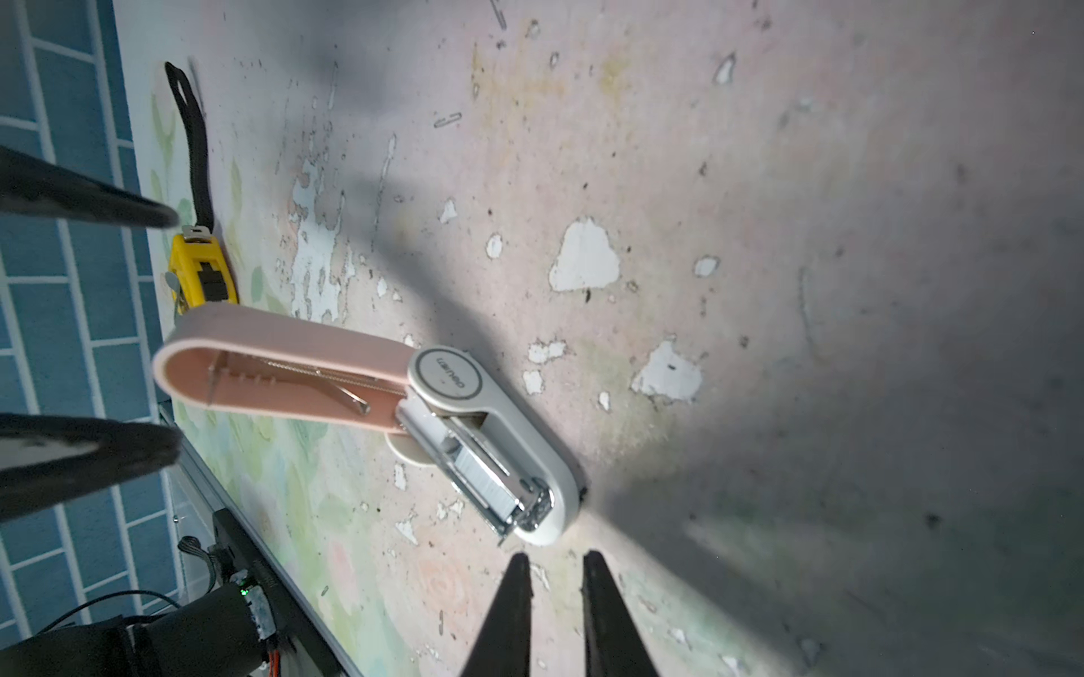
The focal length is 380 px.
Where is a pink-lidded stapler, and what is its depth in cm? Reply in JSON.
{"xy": [487, 435], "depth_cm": 11.4}
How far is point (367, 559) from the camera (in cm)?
20.1
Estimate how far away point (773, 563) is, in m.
0.085
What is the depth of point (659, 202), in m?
0.087
